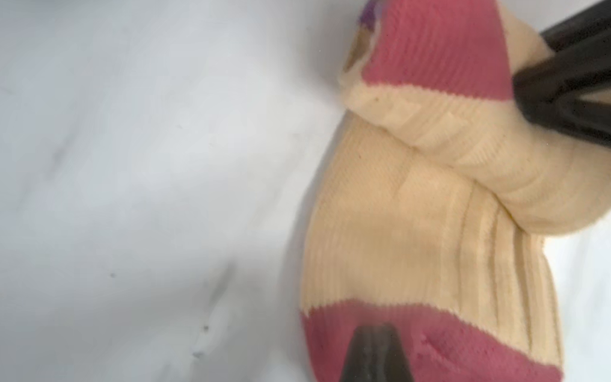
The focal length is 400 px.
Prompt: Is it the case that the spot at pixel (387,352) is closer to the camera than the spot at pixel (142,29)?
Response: Yes.

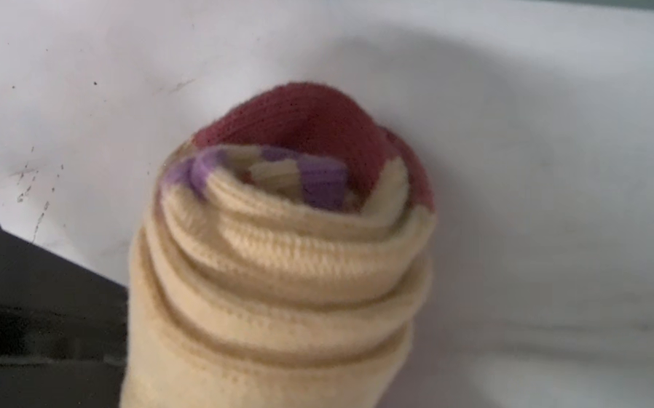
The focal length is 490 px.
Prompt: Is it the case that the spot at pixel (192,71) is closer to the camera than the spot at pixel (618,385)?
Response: No.

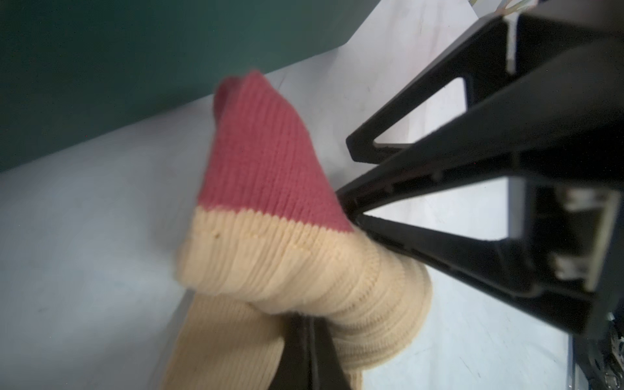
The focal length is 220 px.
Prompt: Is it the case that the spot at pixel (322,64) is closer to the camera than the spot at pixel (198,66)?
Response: No.

